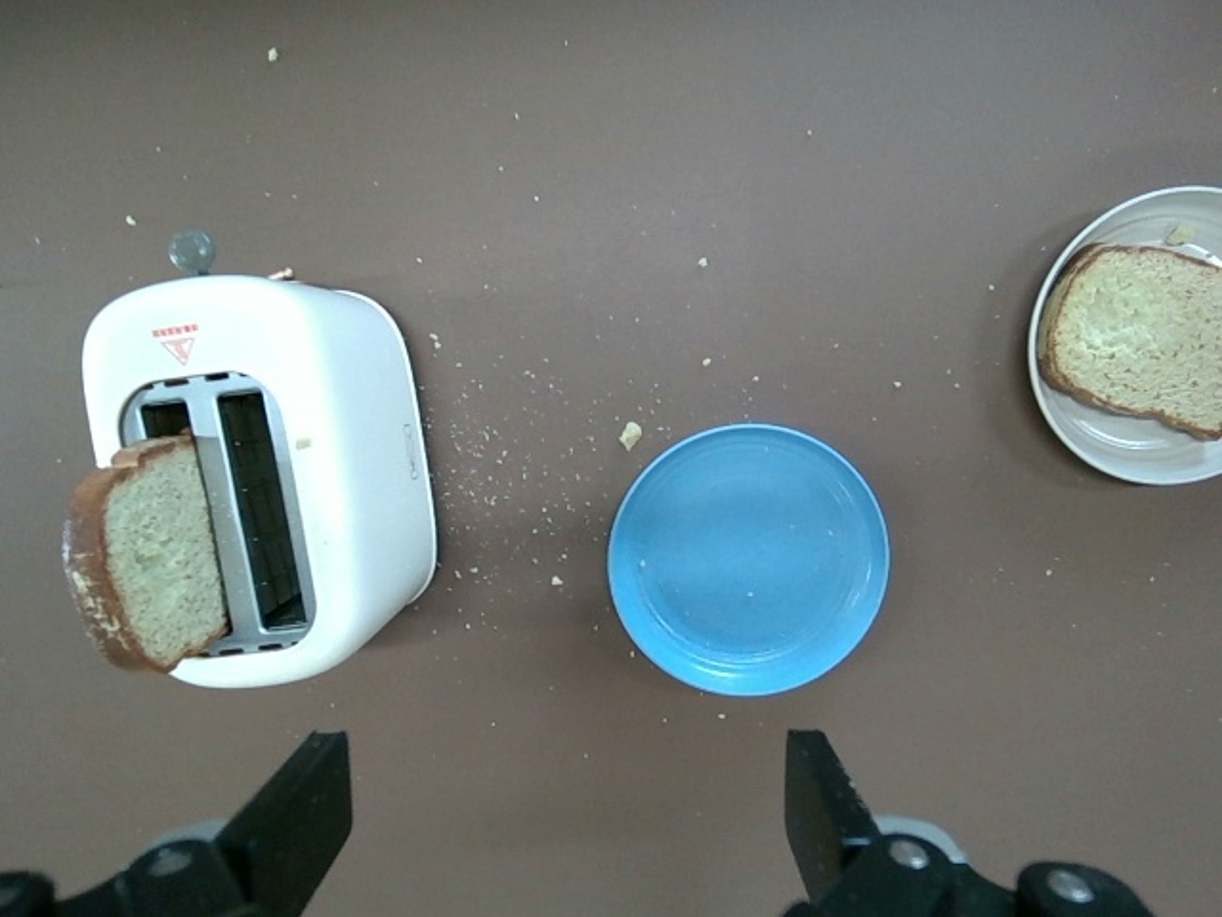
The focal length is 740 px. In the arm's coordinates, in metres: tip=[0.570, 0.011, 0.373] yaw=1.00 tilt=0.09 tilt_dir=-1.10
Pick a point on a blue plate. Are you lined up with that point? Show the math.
Blue plate: pixel (749, 554)
Spot straight below the gripper: (626, 467)
Offset right in the image ≈ 0.089 m
Offset up in the image ≈ -0.065 m
Image right, in the arm's axes = (cos(yaw), sin(yaw)) = (cos(1.00), sin(1.00)) = (0.540, 0.841)
Image up, in the arm's axes = (-sin(yaw), cos(yaw)) = (-0.841, 0.540)
Move = offset right × image right + offset up × image up = 0.089 × (0.540, 0.841) + (-0.065) × (-0.841, 0.540) = (0.103, 0.040) m
New position = tip + move = (0.570, 0.011) + (0.103, 0.040) = (0.673, 0.051) m
Length of the move = √(0.103² + 0.040²) = 0.110 m
Lined up (within 0.02 m)? 0.110 ≥ 0.02, so no
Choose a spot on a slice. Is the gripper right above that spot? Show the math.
Slice: pixel (142, 568)
Spot straight below the gripper: (626, 467)
Offset right in the image ≈ -0.217 m
Offset up in the image ≈ -0.010 m
Image right, in the arm's axes = (cos(yaw), sin(yaw)) = (cos(1.00), sin(1.00)) = (0.540, 0.841)
Image up, in the arm's axes = (-sin(yaw), cos(yaw)) = (-0.841, 0.540)
Move = offset right × image right + offset up × image up = -0.217 × (0.540, 0.841) + (-0.010) × (-0.841, 0.540) = (-0.109, -0.188) m
New position = tip + move = (0.570, 0.011) + (-0.109, -0.188) = (0.461, -0.177) m
Length of the move = √((-0.109)² + (-0.188)²) = 0.217 m
Lined up (within 0.02 m)? 0.217 ≥ 0.02, so no
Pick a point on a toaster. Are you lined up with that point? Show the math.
Toaster: pixel (291, 383)
Spot straight below the gripper: (626, 467)
Offset right in the image ≈ -0.165 m
Offset up in the image ≈ 0.072 m
Image right, in the arm's axes = (cos(yaw), sin(yaw)) = (cos(1.00), sin(1.00)) = (0.540, 0.841)
Image up, in the arm's axes = (-sin(yaw), cos(yaw)) = (-0.841, 0.540)
Move = offset right × image right + offset up × image up = -0.165 × (0.540, 0.841) + 0.072 × (-0.841, 0.540) = (-0.150, -0.100) m
New position = tip + move = (0.570, 0.011) + (-0.150, -0.100) = (0.420, -0.089) m
Length of the move = √((-0.150)² + (-0.100)²) = 0.180 m
Lined up (within 0.02 m)? 0.180 ≥ 0.02, so no
